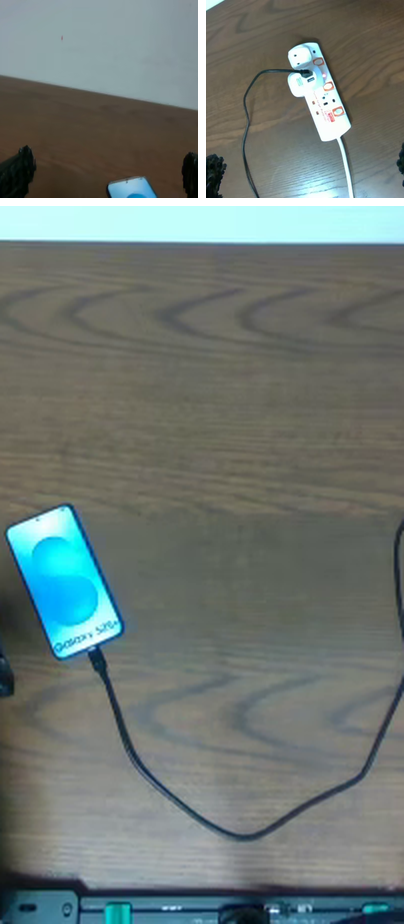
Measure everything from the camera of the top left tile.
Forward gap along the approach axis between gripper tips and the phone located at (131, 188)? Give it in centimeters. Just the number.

12.8

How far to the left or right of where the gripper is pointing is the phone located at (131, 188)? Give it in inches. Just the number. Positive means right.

1.5

